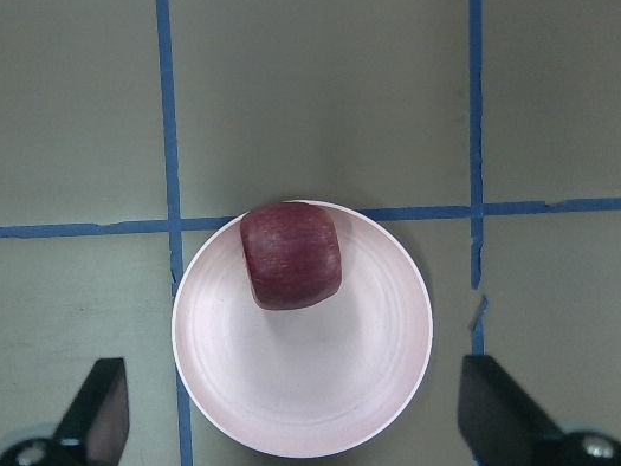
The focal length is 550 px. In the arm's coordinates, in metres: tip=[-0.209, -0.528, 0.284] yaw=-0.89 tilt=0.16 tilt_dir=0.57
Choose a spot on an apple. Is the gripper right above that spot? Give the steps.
Apple: pixel (291, 246)
Where the gripper would land: (271, 282)
Gap right in the picture ≈ 0.014 m
Gap up in the picture ≈ 0.023 m
Picture right, in the arm's axes = (cos(yaw), sin(yaw)) = (cos(-0.89), sin(-0.89)) = (0.629, -0.777)
Picture up, in the arm's axes = (-sin(yaw), cos(yaw)) = (0.777, 0.629)
Move = gap right × picture right + gap up × picture up = 0.014 × (0.629, -0.777) + 0.023 × (0.777, 0.629) = (0.027, 0.004) m
New position = tip + move = (-0.209, -0.528) + (0.027, 0.004) = (-0.182, -0.524) m
Distance to move = √(0.027² + 0.004²) = 0.027 m
Lined up (within 0.02 m)? 0.027 ≥ 0.02, so no
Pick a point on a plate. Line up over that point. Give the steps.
Plate: pixel (304, 382)
Where the gripper would land: (271, 282)
Gap right in the picture ≈ 0.028 m
Gap up in the picture ≈ -0.091 m
Picture right, in the arm's axes = (cos(yaw), sin(yaw)) = (cos(-0.89), sin(-0.89)) = (0.629, -0.777)
Picture up, in the arm's axes = (-sin(yaw), cos(yaw)) = (0.777, 0.629)
Move = gap right × picture right + gap up × picture up = 0.028 × (0.629, -0.777) + (-0.091) × (0.777, 0.629) = (-0.053, -0.079) m
New position = tip + move = (-0.209, -0.528) + (-0.053, -0.079) = (-0.262, -0.607) m
Distance to move = √((-0.053)² + (-0.079)²) = 0.095 m
Lined up already (within 0.02 m)? 0.095 ≥ 0.02, so no
